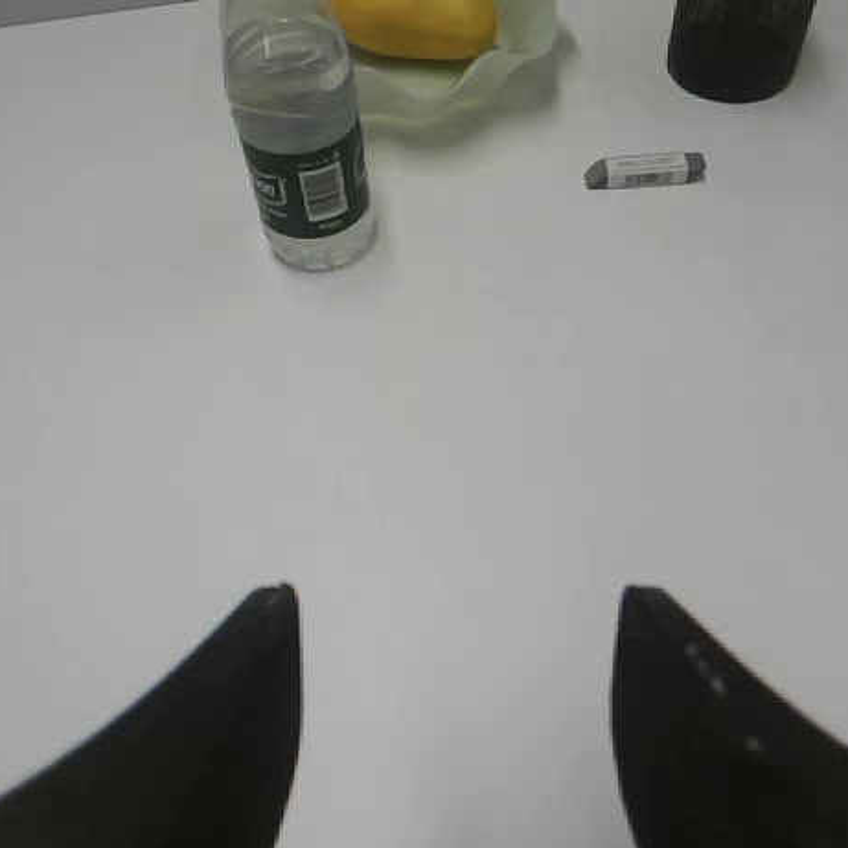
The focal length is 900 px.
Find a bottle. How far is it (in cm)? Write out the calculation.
Position in the image: (289, 63)
Endpoints: (241, 140), (357, 123)
Span in the image = sqrt((357 - 241)^2 + (140 - 123)^2) = 117 px
Physical span ≈ 5.5 cm
Depth = focal length * physical span / span in the image = 900 * 5.5 / 117 = 42.3 cm
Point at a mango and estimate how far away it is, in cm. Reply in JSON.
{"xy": [400, 28], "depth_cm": 55.6}
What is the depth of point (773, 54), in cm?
52.7
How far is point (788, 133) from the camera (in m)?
0.532
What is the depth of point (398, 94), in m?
0.521
